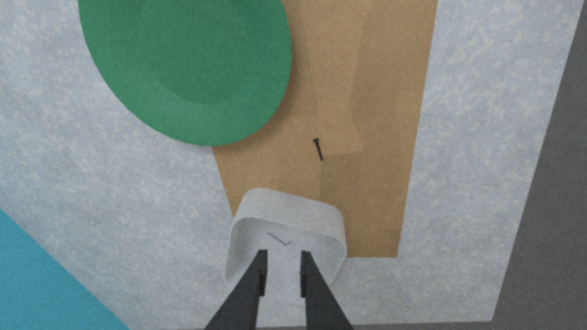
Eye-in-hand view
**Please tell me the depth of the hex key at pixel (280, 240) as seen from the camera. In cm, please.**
It's roughly 38.8 cm from the lens.

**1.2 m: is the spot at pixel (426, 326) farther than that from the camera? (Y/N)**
Y

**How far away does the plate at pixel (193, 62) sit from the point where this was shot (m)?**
Maybe 0.261 m.

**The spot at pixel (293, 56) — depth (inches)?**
It's about 9.9 in away.

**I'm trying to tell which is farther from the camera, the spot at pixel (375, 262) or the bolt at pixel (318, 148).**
The spot at pixel (375, 262) is further away.

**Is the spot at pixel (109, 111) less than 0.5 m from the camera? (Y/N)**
Y

